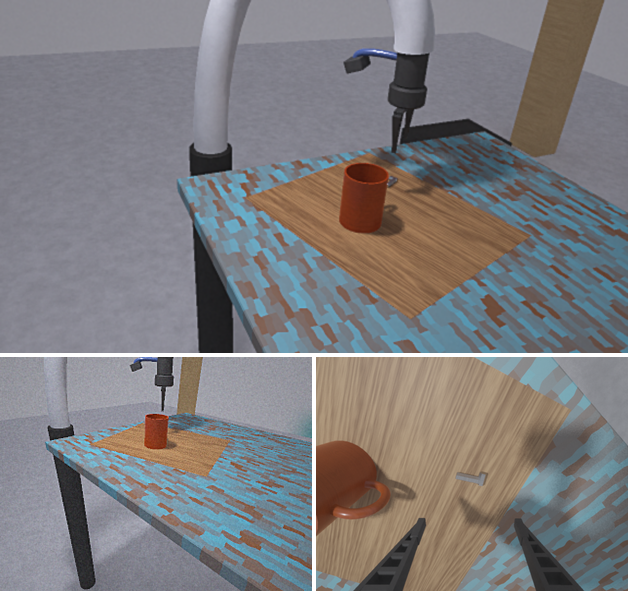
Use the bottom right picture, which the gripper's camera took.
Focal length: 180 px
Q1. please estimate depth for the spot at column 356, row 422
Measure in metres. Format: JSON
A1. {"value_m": 0.211}

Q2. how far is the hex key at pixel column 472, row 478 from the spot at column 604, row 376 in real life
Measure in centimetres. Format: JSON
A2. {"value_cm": 121.2}

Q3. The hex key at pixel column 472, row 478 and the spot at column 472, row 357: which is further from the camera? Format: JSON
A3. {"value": "hex key at pixel column 472, row 478"}

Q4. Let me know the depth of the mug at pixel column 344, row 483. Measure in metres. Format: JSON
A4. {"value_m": 0.178}

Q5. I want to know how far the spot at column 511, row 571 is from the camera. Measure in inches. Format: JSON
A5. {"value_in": 12.0}

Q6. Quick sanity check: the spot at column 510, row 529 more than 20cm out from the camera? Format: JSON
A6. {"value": true}

